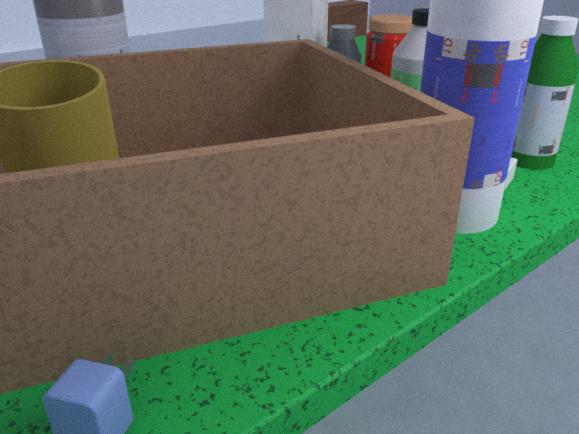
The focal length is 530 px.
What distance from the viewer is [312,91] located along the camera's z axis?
0.512 meters

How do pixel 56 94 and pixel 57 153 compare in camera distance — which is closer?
pixel 57 153

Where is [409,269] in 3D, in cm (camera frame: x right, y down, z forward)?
(7.9, 3.4, 35.0)

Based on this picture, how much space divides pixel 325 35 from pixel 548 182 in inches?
13.81

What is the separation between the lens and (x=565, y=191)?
0.496 meters

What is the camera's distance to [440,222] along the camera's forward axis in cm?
34.0

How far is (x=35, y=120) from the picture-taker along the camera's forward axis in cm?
31.3

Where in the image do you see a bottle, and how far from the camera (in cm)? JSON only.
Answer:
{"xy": [546, 95], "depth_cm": 50.4}

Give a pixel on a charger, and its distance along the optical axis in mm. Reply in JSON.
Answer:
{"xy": [90, 398], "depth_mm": 234}

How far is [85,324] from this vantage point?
284mm

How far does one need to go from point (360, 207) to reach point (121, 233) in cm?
13.5

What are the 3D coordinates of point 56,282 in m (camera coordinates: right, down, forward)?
(-0.117, 0.033, 0.268)

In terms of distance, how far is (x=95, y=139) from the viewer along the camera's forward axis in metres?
0.343

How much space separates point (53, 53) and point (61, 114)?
188 mm

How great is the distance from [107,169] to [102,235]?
0.116 ft

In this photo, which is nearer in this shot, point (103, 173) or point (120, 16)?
point (103, 173)

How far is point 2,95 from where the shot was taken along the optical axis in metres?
0.354

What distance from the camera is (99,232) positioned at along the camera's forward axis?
263 mm

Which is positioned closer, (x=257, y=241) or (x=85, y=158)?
(x=257, y=241)
